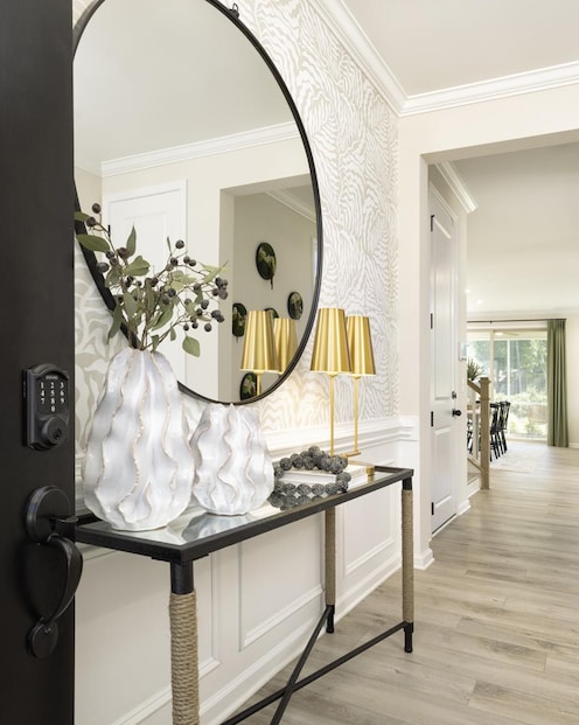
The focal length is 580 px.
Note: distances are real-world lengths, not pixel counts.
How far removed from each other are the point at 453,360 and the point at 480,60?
84.9 inches

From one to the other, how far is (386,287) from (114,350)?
2.07 metres

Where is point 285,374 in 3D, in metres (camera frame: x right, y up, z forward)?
(-0.01, -0.04, 2.07)

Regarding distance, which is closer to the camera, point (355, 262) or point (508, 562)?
point (355, 262)

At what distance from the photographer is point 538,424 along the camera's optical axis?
470 inches

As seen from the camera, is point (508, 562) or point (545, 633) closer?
point (545, 633)

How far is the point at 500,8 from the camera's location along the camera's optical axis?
2.55 metres

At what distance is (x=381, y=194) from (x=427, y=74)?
663mm

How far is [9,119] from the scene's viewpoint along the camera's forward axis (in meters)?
0.81

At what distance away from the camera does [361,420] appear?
2.78 m

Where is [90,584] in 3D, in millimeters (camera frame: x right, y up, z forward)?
(-452, -504, 1286)

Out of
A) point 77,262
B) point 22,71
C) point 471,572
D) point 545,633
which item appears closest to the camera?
point 22,71

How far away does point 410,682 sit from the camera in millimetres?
1937

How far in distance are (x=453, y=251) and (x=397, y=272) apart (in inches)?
58.9

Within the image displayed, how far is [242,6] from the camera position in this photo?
192cm

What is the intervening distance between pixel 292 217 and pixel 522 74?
1.82m

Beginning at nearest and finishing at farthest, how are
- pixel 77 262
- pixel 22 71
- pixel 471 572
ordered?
pixel 22 71 < pixel 77 262 < pixel 471 572

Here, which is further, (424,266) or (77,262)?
(424,266)

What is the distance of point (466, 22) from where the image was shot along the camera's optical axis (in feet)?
8.68

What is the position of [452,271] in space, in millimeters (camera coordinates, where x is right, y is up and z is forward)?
(1280, 712, 4585)

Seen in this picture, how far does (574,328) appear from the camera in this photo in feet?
37.9

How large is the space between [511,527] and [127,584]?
139 inches

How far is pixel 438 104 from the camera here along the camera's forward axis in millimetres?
3321
